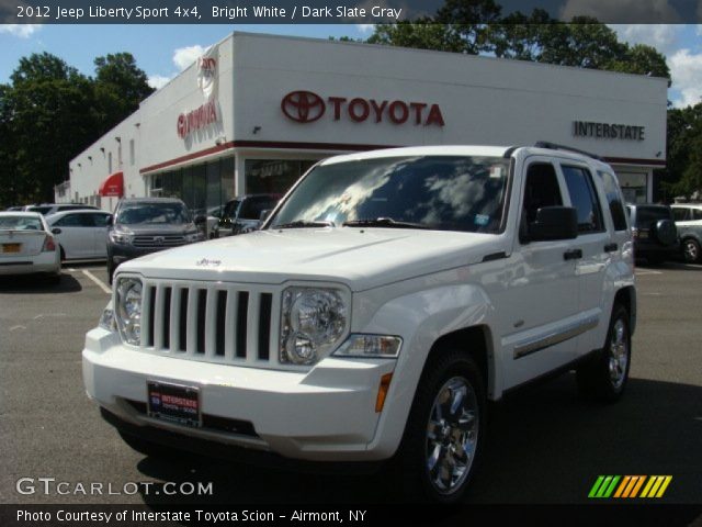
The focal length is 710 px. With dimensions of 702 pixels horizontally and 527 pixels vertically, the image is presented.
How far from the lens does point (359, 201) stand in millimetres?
4738

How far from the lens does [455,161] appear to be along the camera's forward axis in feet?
15.5

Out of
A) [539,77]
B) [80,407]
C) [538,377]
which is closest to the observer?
[538,377]

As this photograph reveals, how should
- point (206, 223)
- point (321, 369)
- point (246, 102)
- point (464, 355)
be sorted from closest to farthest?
point (321, 369) < point (464, 355) < point (206, 223) < point (246, 102)

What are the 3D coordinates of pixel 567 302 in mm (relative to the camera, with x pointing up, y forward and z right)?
(-270, 4934, 1503)

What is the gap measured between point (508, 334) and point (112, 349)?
2.22 m

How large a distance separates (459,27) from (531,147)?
48.8m

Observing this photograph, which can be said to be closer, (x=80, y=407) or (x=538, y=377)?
(x=538, y=377)

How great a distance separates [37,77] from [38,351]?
7520cm

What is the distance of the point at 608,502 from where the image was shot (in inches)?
155

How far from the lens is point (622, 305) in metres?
6.09

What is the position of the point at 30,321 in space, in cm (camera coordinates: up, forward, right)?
(-79, 980, -442)

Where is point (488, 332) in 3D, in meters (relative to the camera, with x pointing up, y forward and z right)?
(-0.38, 3.93, 0.76)

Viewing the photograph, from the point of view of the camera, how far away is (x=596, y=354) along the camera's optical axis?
5.50 meters

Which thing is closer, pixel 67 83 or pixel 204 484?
pixel 204 484

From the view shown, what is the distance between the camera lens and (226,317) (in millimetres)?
3338

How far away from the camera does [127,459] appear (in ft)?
14.5

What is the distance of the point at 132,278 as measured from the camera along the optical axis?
3.84m

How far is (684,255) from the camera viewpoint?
20375 millimetres

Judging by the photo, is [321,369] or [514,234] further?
[514,234]

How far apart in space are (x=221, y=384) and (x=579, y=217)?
331 cm

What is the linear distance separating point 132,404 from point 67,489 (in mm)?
832

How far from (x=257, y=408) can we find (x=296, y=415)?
0.18 m
